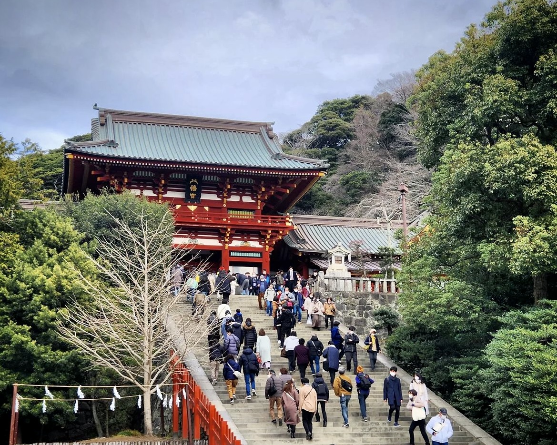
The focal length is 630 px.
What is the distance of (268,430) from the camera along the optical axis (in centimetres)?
1358

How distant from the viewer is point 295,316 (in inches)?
816

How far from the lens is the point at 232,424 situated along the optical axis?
13461mm

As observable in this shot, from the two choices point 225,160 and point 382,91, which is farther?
point 382,91

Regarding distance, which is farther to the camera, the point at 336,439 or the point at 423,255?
the point at 423,255

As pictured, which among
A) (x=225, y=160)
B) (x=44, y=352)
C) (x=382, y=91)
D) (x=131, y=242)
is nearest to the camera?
(x=44, y=352)

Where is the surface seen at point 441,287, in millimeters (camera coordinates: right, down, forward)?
(4627, 1853, 17766)

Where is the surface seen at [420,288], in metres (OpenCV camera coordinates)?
(4.04, 1.88, 17.80)

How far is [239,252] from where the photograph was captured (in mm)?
29672

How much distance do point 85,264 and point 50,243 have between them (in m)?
1.63

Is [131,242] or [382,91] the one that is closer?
[131,242]

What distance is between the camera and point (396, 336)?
1928 cm

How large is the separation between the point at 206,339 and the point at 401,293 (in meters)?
6.21

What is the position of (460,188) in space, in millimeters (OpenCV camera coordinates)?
(4736, -880, 16281)

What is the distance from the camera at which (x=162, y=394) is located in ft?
53.8

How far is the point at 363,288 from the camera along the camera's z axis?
24.7 meters

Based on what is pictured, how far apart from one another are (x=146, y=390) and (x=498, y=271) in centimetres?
909

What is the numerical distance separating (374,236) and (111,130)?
14.9 metres

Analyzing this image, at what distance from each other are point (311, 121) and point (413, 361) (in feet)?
141

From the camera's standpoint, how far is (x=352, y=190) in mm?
47406

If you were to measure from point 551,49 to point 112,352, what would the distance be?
529 inches

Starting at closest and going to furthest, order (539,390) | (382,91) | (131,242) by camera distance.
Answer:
1. (539,390)
2. (131,242)
3. (382,91)

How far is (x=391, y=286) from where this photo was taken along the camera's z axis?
2539 centimetres
